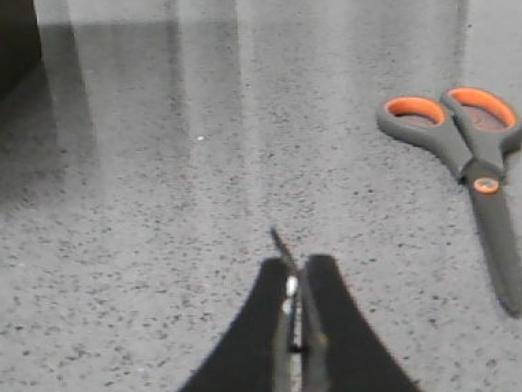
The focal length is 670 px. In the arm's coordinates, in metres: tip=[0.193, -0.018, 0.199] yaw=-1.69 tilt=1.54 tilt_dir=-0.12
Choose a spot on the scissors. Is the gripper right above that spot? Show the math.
Scissors: at (475, 173)
Spot straight below the gripper: below the image
Gap right in the image ≈ 0.077 m
Gap up in the image ≈ 0.186 m
Image right, in the arm's axes = (cos(yaw), sin(yaw)) = (cos(-1.69), sin(-1.69)) = (-0.119, -0.993)
Image up, in the arm's axes = (-sin(yaw), cos(yaw)) = (0.993, -0.119)
Move = gap right × image right + gap up × image up = 0.077 × (-0.119, -0.993) + 0.186 × (0.993, -0.119) = (0.176, -0.099) m
Target = tip + move = (0.193, -0.018) + (0.176, -0.099) = (0.369, -0.117) m
Length of the move = √(0.176² + (-0.099)²) = 0.202 m
Lined up (within 0.02 m)? 0.202 ≥ 0.02, so no
